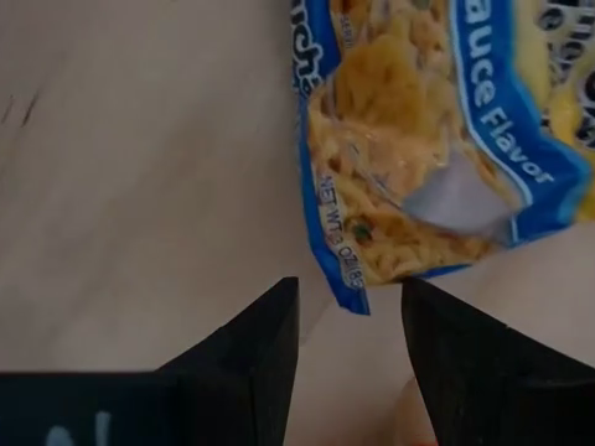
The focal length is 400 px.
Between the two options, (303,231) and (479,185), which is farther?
(303,231)

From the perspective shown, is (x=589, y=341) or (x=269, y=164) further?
(x=589, y=341)

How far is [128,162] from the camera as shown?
12.4cm

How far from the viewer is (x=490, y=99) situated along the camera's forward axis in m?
0.094

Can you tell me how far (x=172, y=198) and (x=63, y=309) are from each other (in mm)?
47

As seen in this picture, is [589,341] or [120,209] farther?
[589,341]

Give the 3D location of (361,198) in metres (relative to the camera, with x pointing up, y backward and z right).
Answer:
(0.006, -0.101, 0.016)

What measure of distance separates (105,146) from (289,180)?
0.056 m

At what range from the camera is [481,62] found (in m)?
0.092

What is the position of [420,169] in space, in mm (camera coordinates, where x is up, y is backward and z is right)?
(13, -98, 31)

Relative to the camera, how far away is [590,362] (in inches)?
7.01

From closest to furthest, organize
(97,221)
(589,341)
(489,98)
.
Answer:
(489,98)
(97,221)
(589,341)

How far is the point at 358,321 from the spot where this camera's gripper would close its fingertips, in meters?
0.044

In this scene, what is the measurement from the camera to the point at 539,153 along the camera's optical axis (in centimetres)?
9.6

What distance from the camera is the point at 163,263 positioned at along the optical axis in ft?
0.428

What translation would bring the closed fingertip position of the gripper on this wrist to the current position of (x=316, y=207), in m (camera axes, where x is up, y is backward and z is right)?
(0.024, 0.004, -0.011)

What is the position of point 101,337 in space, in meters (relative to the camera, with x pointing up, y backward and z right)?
(-0.036, -0.130, -0.062)

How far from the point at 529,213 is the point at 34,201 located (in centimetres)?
13.8

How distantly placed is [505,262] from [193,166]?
12.6 cm

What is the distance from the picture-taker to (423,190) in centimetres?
9.9

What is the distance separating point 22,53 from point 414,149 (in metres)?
0.109

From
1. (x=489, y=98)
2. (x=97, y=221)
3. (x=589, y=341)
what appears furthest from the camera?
(x=589, y=341)

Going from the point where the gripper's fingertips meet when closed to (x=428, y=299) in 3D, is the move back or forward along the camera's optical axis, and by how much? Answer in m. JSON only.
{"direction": "back", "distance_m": 0.023}

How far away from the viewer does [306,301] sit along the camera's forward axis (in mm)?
143

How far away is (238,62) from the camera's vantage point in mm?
126

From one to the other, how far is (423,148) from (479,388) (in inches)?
2.24

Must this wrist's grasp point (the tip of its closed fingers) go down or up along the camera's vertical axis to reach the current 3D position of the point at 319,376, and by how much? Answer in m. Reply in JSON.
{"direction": "down", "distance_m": 0.037}
